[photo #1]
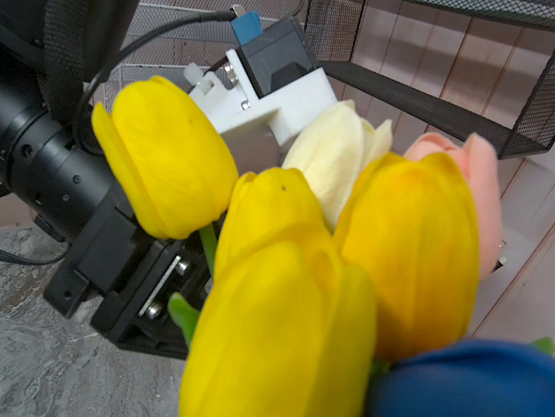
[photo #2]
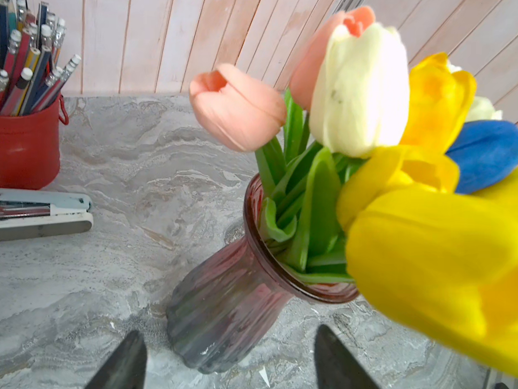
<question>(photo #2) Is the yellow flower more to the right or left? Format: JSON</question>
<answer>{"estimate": "right"}</answer>
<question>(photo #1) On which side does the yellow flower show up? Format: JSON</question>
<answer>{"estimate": "left"}</answer>
